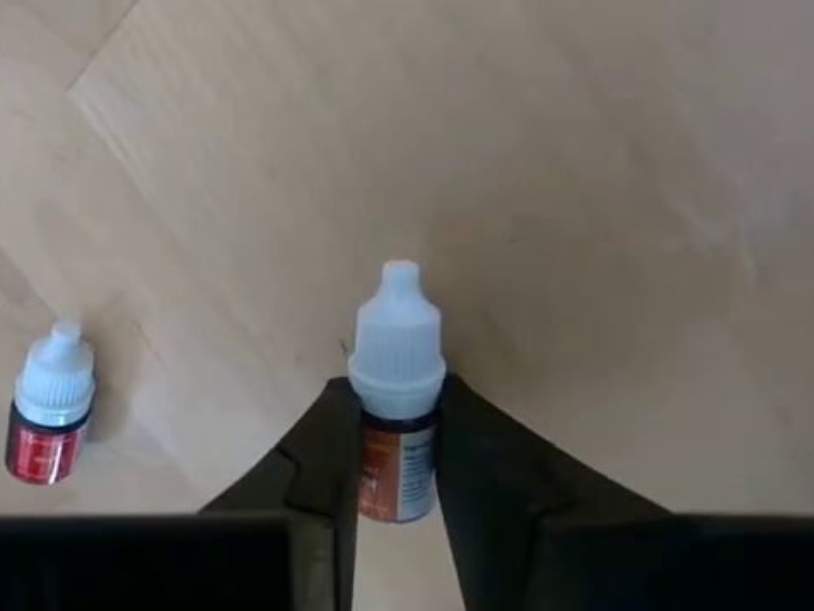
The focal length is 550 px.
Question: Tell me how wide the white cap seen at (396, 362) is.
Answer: 1.4 centimeters.

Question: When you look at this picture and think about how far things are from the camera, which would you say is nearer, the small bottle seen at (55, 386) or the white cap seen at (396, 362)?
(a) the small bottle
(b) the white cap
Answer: b

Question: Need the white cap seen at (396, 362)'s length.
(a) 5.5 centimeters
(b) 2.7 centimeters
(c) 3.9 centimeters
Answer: b

